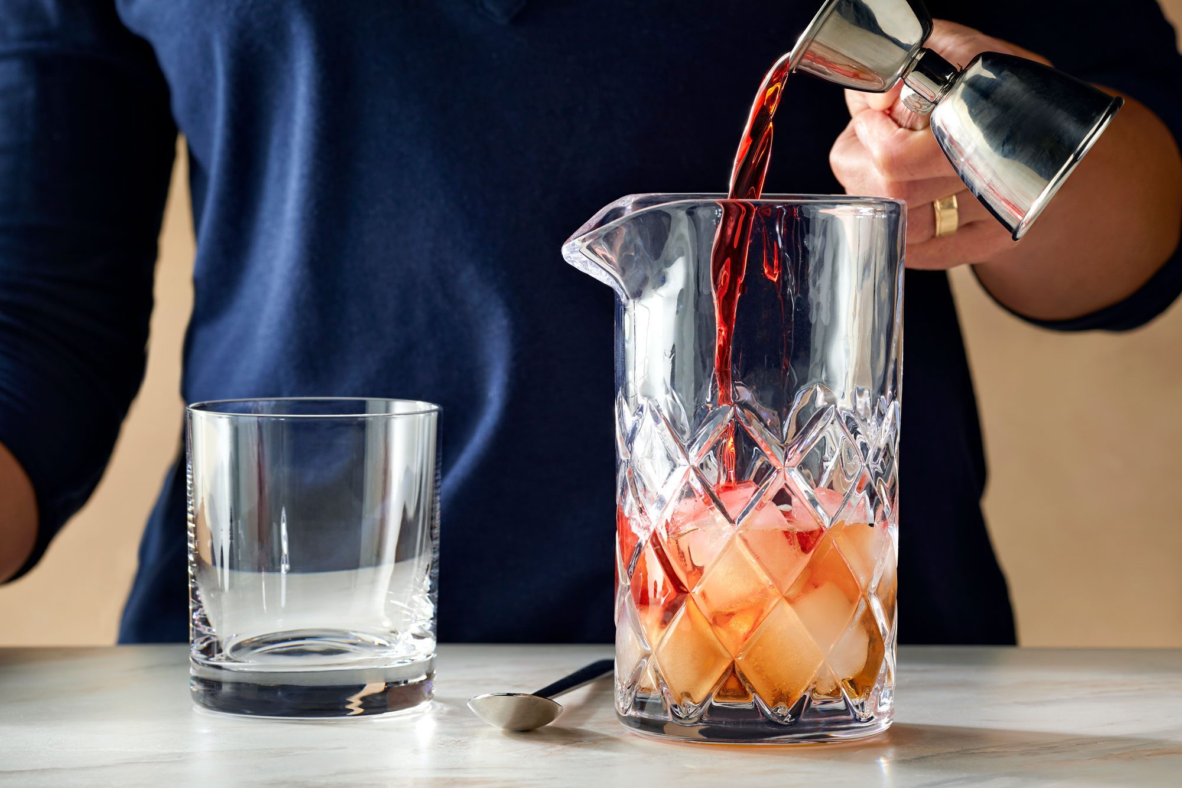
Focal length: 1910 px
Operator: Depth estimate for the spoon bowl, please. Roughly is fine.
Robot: The camera is 59 cm from the spoon bowl.
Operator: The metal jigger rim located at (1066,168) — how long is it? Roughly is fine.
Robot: I'd say 5 cm.
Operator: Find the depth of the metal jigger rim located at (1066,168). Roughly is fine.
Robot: Around 53 cm.
